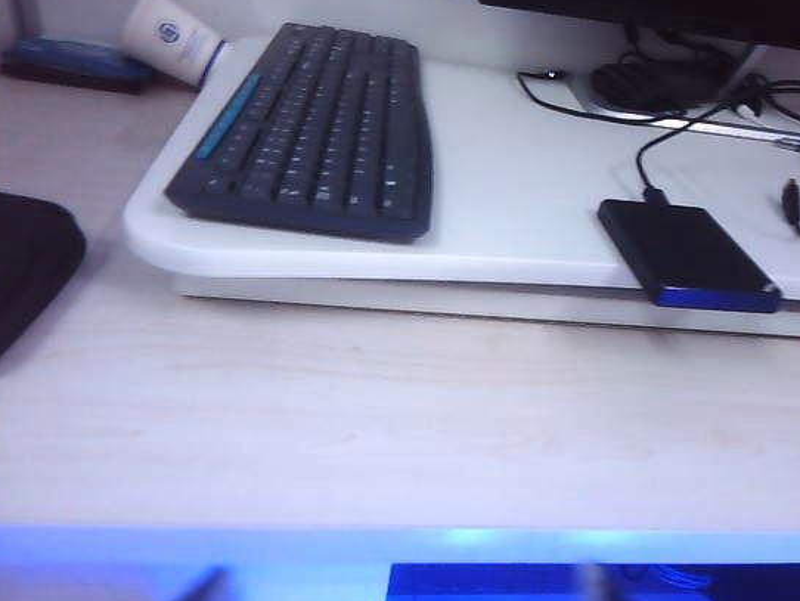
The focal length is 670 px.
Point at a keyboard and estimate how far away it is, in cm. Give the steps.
Location: (313, 135)
Endpoints: (218, 117), (430, 144)
Apparent span = √((430 − 218)² + (144 − 117)²) = 214 px
Actual span ≈ 15.6 cm
Distance = focal length × actual span ÷ apparent span = 670 × 15.6 ÷ 214 = 48.8 cm
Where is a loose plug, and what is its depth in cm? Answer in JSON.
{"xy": [791, 201], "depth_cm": 56.1}
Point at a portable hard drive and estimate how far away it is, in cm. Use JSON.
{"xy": [688, 253], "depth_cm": 43.1}
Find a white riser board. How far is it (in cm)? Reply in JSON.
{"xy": [504, 195], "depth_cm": 49.6}
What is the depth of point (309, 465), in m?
0.323
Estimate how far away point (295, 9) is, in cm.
77.9
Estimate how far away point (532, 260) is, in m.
0.420
